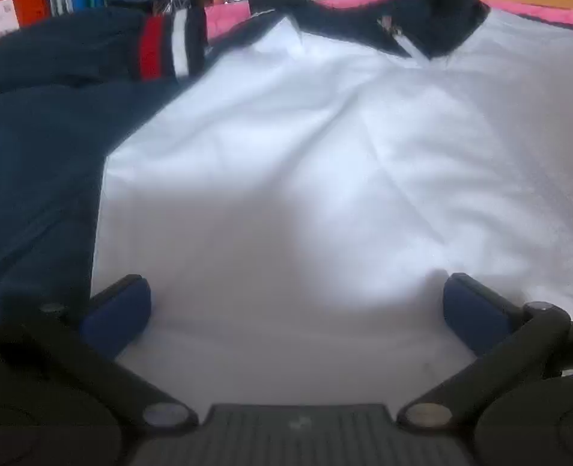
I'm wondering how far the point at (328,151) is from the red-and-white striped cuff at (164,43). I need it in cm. About 14.3 cm.
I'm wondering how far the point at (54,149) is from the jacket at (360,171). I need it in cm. About 13.8 cm.
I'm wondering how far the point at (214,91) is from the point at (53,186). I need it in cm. About 10.1 cm.
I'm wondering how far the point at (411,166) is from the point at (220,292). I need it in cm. About 10.0 cm.
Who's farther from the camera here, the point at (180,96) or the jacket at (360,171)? I think the point at (180,96).
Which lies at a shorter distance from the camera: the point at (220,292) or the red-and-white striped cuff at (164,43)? The point at (220,292) is closest.
